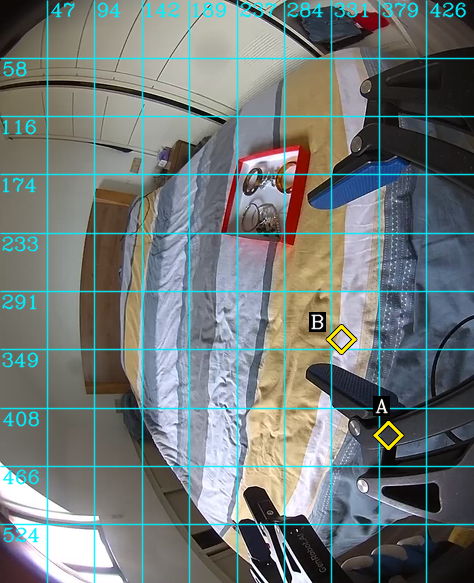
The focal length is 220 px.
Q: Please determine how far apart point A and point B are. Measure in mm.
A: 276
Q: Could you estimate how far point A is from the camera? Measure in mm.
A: 52
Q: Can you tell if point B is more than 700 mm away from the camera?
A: No
